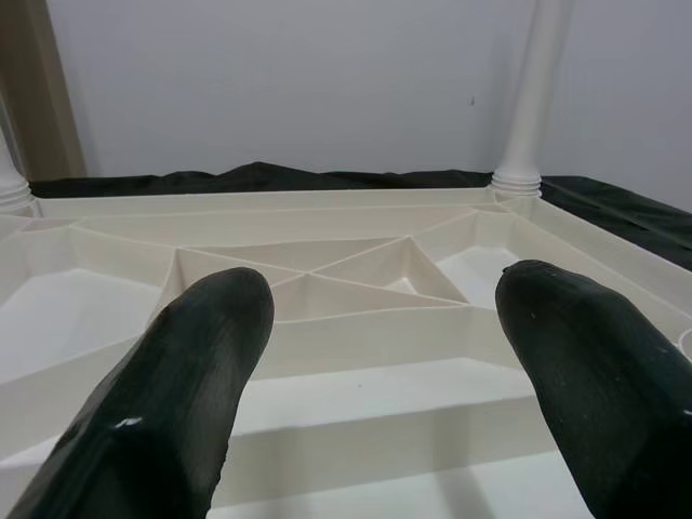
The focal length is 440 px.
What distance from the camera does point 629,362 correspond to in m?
0.063

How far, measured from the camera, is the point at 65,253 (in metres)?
0.282

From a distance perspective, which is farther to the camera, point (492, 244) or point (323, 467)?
point (492, 244)

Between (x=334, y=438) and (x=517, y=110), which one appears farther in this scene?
(x=517, y=110)

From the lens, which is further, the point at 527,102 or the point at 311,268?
the point at 527,102

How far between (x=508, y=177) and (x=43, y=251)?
42.8 cm

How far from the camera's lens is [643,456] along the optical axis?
2.40 inches

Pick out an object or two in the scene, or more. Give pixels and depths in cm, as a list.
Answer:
- ribbed underside [323, 261]: 29.7 cm

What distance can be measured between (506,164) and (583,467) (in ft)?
1.484

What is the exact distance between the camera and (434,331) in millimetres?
215

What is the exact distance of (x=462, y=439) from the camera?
0.541ft

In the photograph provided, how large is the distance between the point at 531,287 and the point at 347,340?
12.1 centimetres

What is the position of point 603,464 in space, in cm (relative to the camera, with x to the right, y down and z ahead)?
(4.1, 3.2, 6.9)

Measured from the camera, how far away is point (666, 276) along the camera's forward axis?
0.258 meters

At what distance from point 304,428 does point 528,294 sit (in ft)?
0.319

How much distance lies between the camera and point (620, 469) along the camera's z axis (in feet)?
0.216

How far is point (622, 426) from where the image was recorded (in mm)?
65

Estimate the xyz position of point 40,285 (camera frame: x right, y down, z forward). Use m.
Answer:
(-0.188, 0.013, 0.266)
